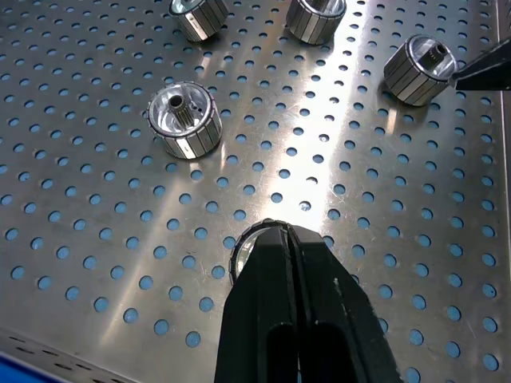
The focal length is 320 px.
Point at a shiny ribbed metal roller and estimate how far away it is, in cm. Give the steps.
Location: (421, 67)
Edges: (398, 49), (441, 91)
Size in the image = √((441 − 398)² + (91 − 49)²) = 60 px
Physical size ≈ 3.6 cm
Distance from the camera = focal length × physical size / size in the image = 320 × 3.6 / 60 = 19.2 cm
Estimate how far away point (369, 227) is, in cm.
16.4
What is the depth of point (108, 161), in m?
0.187
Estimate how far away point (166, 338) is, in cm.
14.3
